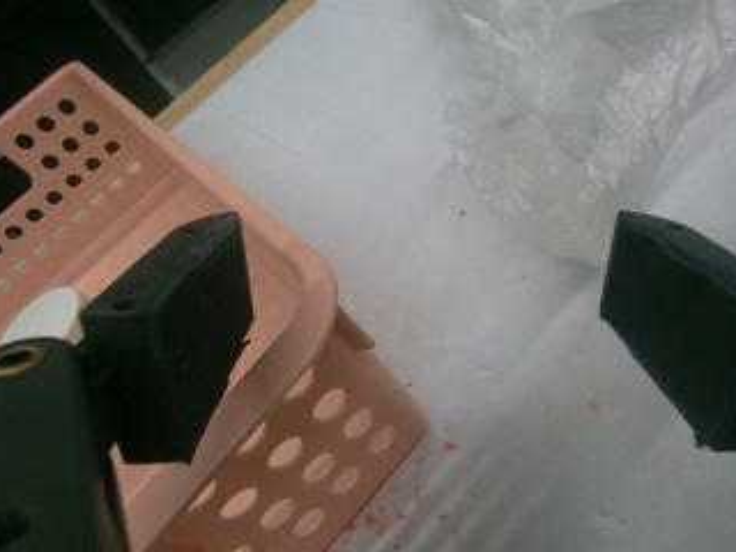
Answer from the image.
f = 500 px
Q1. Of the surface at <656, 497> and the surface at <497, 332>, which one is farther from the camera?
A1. The surface at <497, 332> is further away.

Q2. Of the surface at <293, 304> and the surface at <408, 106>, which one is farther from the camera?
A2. The surface at <408, 106> is further away.

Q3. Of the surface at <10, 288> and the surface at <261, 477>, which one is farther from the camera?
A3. The surface at <10, 288> is further away.

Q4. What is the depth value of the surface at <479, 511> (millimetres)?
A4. 144 mm, roughly.

